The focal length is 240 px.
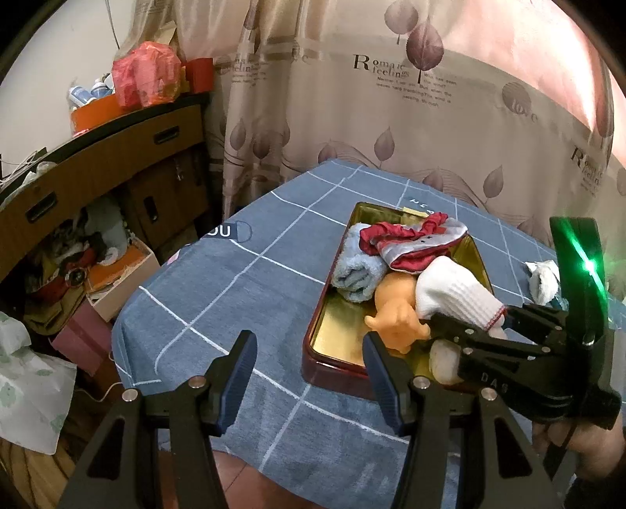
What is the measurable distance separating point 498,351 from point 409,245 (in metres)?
0.12

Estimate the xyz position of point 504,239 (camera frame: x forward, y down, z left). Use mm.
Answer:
(383, -65, -416)

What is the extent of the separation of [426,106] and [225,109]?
22.84 inches

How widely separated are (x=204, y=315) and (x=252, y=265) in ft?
0.28

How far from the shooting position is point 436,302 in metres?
0.18

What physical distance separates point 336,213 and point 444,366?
0.28m

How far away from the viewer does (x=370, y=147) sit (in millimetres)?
518

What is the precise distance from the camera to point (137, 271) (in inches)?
24.83

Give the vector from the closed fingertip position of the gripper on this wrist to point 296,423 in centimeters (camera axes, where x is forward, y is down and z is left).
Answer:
(2.2, 7.9, 0.9)

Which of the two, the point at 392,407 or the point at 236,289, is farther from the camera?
the point at 236,289

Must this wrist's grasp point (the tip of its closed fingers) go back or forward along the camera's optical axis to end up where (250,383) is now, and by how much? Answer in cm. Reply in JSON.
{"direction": "forward", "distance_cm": 4.1}

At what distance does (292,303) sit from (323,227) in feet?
0.47

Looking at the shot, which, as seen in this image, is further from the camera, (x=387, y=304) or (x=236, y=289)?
(x=236, y=289)

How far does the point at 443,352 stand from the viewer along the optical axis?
17.5 centimetres

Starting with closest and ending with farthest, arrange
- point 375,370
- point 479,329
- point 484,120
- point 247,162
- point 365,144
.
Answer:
point 375,370 < point 479,329 < point 484,120 < point 365,144 < point 247,162

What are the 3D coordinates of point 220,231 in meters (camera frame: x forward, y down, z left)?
(0.302, -0.051, 0.118)

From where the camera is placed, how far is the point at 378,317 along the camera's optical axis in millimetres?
189

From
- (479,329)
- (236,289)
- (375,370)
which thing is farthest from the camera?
(236,289)

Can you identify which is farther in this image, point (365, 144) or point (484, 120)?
point (365, 144)

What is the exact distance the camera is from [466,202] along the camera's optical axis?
1.530 feet

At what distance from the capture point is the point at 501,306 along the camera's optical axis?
154mm

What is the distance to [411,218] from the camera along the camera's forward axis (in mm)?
301

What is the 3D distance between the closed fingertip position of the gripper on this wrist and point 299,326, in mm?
92

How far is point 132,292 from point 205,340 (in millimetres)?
647

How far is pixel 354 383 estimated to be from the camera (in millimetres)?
155

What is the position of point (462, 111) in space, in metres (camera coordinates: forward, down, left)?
(0.342, -0.330, -0.320)

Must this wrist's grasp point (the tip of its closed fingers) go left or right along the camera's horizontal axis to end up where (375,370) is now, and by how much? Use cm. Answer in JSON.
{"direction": "right", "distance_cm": 2.8}
